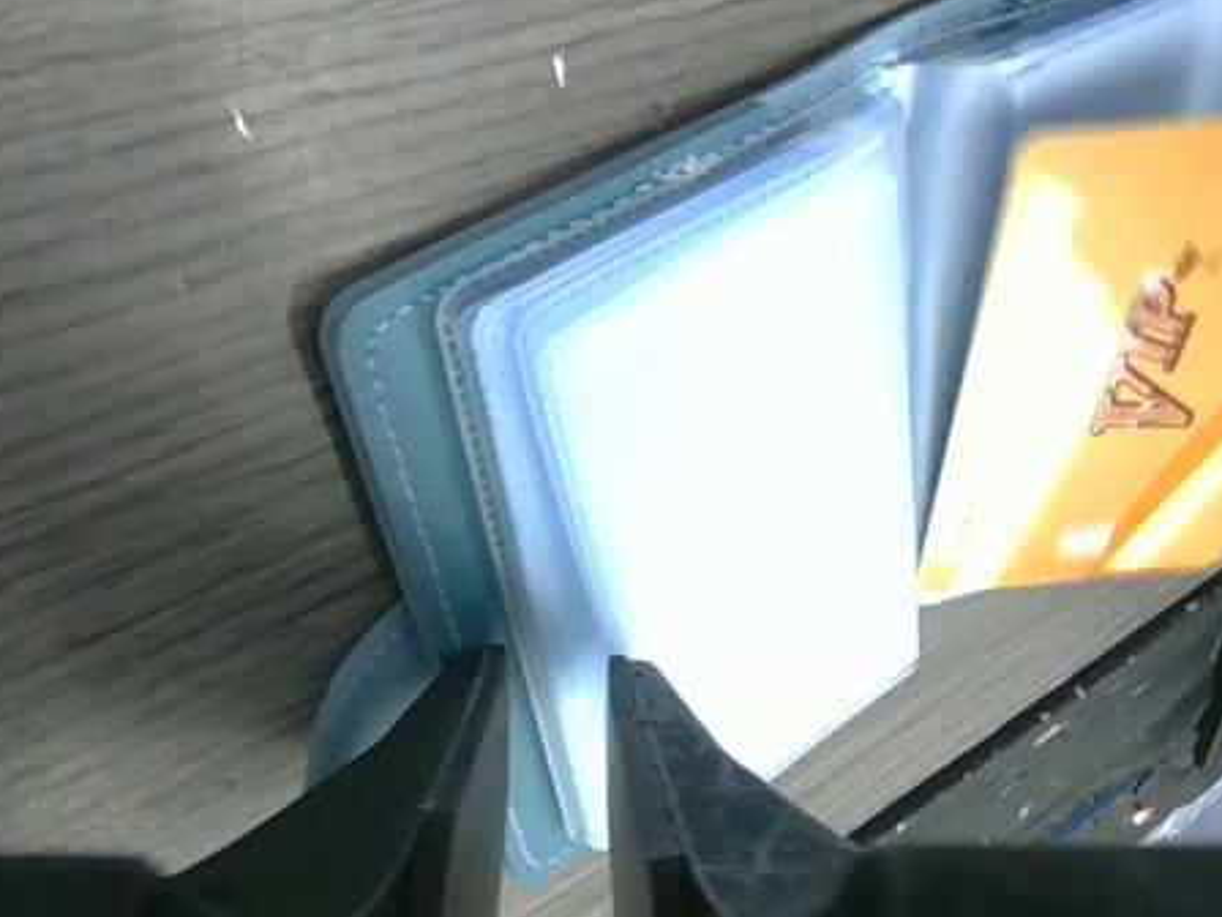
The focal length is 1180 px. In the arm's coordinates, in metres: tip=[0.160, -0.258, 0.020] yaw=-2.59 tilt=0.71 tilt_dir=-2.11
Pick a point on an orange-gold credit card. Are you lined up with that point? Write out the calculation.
Orange-gold credit card: at (1193, 236)
Where the gripper would land if it went straight down: (545, 672)
Gap right in the picture ≈ 0.089 m
Gap up in the picture ≈ 0.045 m
Picture right, in the arm's axes = (cos(yaw), sin(yaw)) = (cos(-2.59), sin(-2.59)) = (-0.852, -0.524)
Picture up, in the arm's axes = (-sin(yaw), cos(yaw)) = (0.524, -0.852)
Move = gap right · picture right + gap up · picture up = 0.089 · (-0.852, -0.524) + 0.045 · (0.524, -0.852) = (-0.052, -0.085) m
Target = tip + move = (0.160, -0.258) + (-0.052, -0.085) = (0.108, -0.343) m
Distance to move = √((-0.052)² + (-0.085)²) = 0.100 m
Lined up (within 0.02 m)? 0.100 ≥ 0.02, so no
